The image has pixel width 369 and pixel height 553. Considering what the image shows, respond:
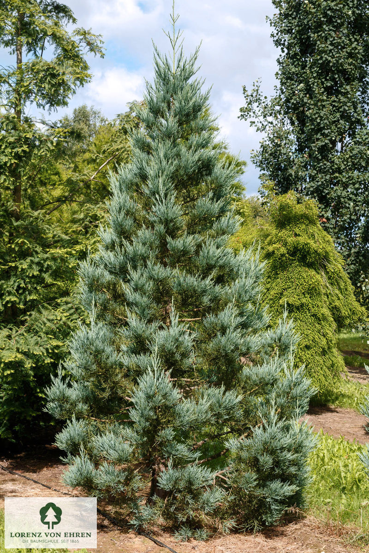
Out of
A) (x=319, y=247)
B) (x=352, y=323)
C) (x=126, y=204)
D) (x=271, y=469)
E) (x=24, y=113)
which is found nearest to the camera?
(x=271, y=469)

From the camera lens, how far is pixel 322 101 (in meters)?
11.9

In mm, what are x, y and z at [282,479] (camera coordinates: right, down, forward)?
(957, 1980, 4168)

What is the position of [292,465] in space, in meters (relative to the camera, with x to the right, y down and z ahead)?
(1.03, 1.81, 4.08)

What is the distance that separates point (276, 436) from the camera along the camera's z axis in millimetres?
3914

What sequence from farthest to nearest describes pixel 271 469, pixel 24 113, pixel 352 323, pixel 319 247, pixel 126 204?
pixel 352 323
pixel 319 247
pixel 24 113
pixel 126 204
pixel 271 469

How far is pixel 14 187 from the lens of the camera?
7.04 m

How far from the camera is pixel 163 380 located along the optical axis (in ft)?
13.0

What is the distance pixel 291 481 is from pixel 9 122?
20.9 ft

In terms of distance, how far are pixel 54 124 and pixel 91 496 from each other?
5791mm

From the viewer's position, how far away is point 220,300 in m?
4.62

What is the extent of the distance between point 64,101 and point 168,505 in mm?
6518

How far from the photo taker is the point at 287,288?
9.25 metres

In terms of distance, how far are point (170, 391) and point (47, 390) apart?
1627mm

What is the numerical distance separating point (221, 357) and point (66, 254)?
11.4 ft

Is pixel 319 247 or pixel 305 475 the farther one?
pixel 319 247

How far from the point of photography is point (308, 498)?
4652mm

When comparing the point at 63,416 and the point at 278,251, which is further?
the point at 278,251

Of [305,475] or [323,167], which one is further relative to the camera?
[323,167]

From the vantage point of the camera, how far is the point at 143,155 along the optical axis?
4.90m

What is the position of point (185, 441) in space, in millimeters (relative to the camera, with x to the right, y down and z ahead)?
(7, 1729, 4461)

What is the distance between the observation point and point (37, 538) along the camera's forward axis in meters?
4.07

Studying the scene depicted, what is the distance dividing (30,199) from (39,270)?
1.83m
